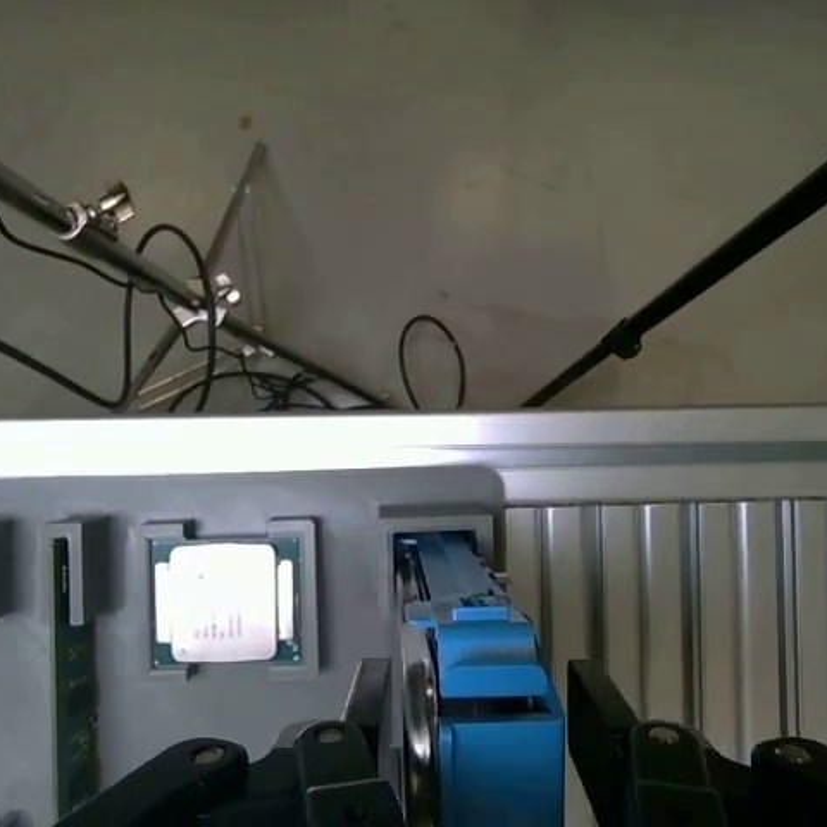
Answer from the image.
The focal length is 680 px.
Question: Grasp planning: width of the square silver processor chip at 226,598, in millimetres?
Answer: Roughly 49 millimetres.

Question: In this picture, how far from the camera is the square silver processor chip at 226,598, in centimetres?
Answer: Roughly 24.3 centimetres.

